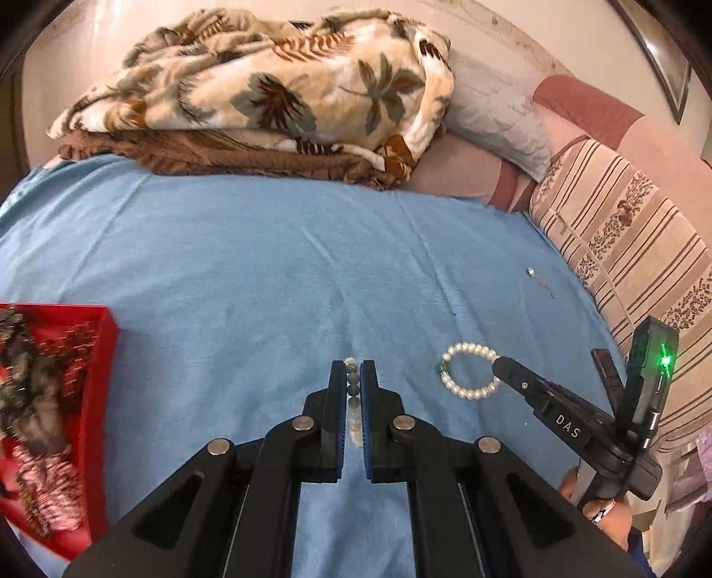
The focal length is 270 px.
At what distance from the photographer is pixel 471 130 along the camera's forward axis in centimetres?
45.8

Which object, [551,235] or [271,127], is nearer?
[271,127]

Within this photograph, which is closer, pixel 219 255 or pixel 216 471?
pixel 216 471

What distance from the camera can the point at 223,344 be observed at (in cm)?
22.6

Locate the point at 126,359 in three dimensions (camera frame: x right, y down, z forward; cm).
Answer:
(-20.9, 5.7, 18.2)

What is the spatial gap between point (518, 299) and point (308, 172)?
42.8 centimetres

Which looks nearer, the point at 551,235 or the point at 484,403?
the point at 484,403

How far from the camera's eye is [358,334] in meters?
0.276

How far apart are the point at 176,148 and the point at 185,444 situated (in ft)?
1.573

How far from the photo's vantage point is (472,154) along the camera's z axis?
20.62 inches

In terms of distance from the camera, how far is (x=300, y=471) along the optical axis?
66mm

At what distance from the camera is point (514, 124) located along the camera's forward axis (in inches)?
17.85

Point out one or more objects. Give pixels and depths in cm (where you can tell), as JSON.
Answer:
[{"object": "striped pillow", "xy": [623, 249]}, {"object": "blue fleece blanket", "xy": [267, 276], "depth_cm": 29.2}]

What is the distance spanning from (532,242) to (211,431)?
71.4 cm

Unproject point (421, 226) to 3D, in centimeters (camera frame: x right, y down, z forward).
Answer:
(11.5, -12.3, 44.6)

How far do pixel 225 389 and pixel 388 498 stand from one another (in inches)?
6.30

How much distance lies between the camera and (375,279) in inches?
13.12

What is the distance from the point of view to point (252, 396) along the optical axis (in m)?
0.205
